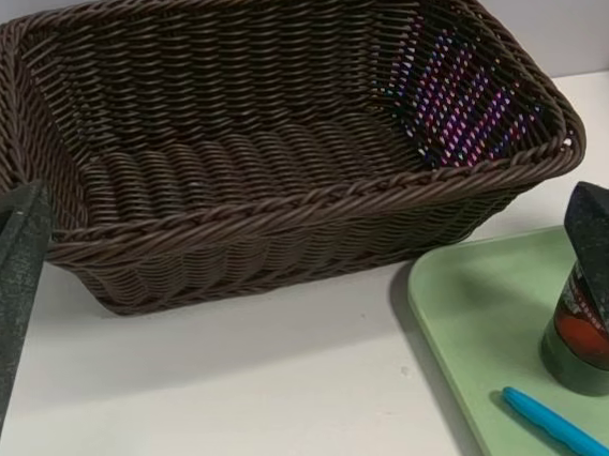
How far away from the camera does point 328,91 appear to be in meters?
0.49

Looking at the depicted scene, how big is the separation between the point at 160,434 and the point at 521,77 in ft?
0.90

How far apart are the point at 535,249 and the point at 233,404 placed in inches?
8.24

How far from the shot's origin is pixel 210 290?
14.92 inches

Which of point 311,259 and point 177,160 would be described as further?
point 177,160

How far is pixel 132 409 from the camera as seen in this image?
0.34 meters

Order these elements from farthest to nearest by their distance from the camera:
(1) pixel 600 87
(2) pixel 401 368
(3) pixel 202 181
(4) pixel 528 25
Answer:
(1) pixel 600 87 → (4) pixel 528 25 → (3) pixel 202 181 → (2) pixel 401 368

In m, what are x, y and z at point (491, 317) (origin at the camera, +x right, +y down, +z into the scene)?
(0.104, 0.050, 0.398)

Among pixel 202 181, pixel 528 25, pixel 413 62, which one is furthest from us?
pixel 528 25

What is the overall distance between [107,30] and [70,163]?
0.09 metres

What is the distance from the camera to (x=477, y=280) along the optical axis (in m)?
0.42

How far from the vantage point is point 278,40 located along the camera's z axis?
0.45m

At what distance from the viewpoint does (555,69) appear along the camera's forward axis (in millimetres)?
572

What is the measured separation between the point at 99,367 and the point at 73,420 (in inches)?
1.24

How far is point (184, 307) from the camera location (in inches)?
15.39

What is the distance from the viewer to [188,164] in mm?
459

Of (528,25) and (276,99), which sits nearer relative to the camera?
(276,99)

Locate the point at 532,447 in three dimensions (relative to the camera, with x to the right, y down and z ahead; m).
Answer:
(0.109, 0.106, 0.345)

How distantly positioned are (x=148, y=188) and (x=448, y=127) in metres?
0.20

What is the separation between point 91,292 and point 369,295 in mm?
161

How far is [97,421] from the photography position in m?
0.34

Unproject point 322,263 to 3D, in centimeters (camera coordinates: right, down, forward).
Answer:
(0.9, 2.0, 39.2)

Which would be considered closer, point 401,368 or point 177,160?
point 401,368
